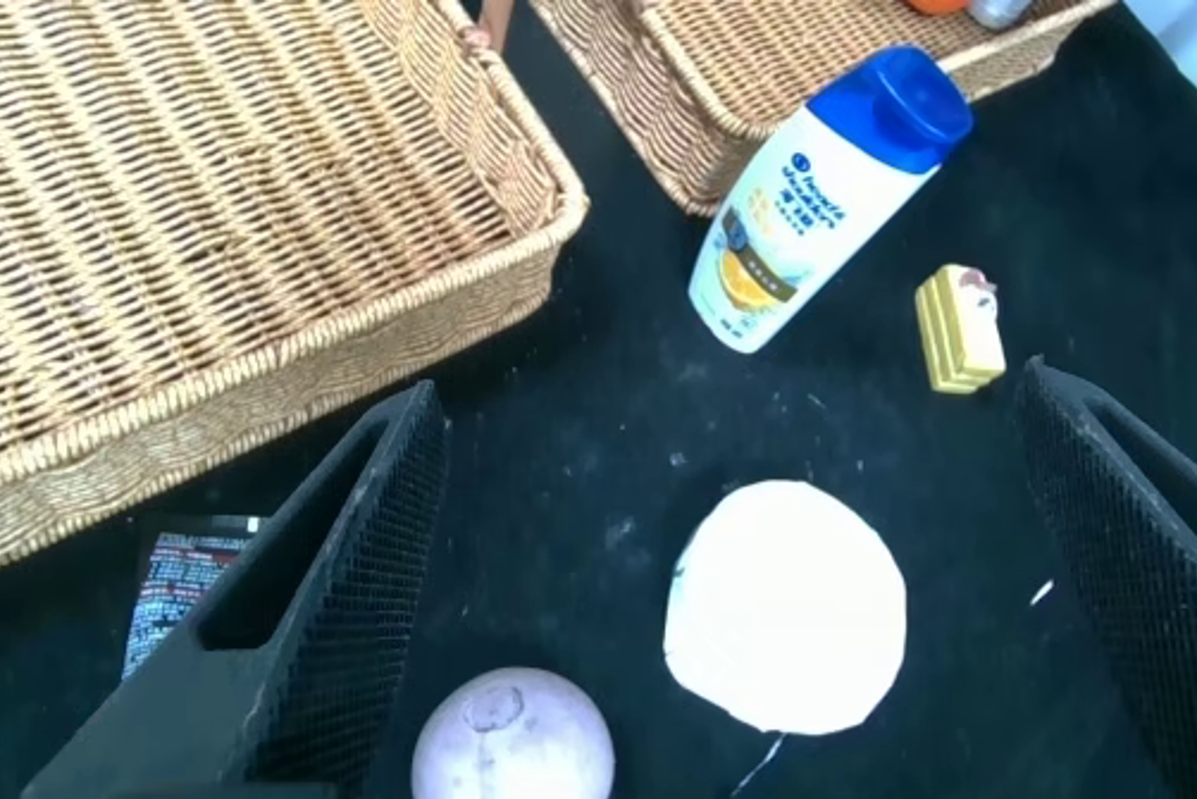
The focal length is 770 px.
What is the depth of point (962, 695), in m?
0.371
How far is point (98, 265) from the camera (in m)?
0.302
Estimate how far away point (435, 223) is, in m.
0.362
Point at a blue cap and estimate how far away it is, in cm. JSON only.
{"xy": [897, 106], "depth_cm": 26.5}
